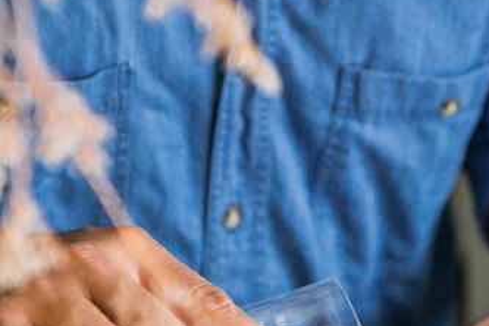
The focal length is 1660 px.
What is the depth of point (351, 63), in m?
0.853
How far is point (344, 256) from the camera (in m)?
0.906
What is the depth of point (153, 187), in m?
0.824
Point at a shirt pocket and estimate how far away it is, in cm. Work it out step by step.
Pixel: (392, 168)
Edges: (348, 282), (428, 77)
Apparent span = sqrt((428 - 348)**2 + (282 - 77)**2) = 220 px
Actual span ~ 11.9 cm
Depth = focal length * actual span / apparent span = 1660 * 11.9 / 220 = 89.8 cm
